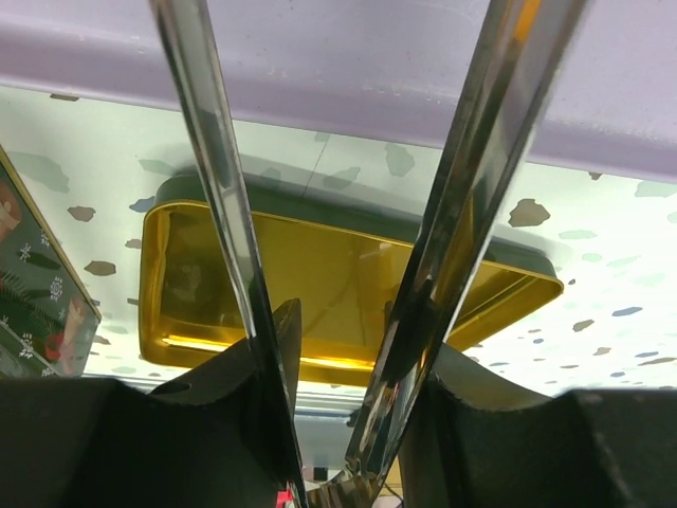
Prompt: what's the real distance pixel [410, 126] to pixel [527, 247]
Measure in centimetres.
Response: 9.6 centimeters.

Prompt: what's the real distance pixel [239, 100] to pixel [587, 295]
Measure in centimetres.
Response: 20.5 centimeters.

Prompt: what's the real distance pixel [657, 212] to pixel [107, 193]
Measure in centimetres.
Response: 20.7 centimeters.

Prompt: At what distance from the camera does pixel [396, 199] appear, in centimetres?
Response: 15.2 centimeters.

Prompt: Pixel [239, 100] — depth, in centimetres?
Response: 10.8 centimeters.

